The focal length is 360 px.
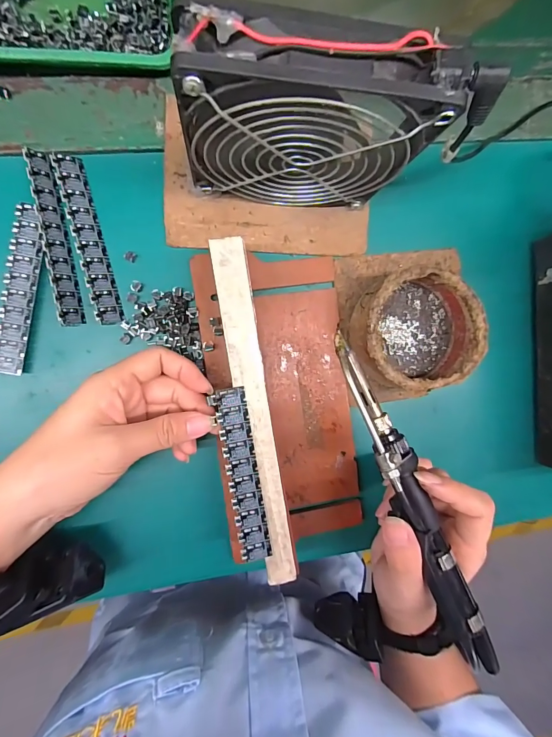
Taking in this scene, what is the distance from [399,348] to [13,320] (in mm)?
266

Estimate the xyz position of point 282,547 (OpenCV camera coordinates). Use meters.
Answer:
(0.004, 0.116, 0.233)

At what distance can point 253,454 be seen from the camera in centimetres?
22.7

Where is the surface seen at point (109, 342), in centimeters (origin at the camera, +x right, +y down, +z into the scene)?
(-11.4, -1.8, 24.8)

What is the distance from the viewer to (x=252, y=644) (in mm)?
232

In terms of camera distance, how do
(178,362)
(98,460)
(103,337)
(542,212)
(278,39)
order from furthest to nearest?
1. (542,212)
2. (103,337)
3. (178,362)
4. (98,460)
5. (278,39)

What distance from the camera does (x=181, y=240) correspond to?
25.1cm

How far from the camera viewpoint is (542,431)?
28.9 cm

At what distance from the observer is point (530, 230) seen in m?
0.289

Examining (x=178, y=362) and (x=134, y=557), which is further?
(x=134, y=557)

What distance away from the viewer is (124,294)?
248mm

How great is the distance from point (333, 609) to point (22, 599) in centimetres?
20.8

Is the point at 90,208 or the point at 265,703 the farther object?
the point at 90,208

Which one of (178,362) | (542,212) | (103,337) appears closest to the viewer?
(178,362)

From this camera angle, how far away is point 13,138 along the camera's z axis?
233 mm

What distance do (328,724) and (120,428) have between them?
0.636 ft

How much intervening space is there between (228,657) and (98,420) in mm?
165

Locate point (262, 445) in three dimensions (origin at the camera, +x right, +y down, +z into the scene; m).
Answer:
(-0.008, 0.048, 0.229)

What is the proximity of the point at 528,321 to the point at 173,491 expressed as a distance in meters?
0.315

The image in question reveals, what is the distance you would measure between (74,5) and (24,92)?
0.066 meters

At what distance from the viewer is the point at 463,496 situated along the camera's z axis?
7.96 inches

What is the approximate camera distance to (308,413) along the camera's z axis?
0.264 meters

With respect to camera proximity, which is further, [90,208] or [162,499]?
[162,499]
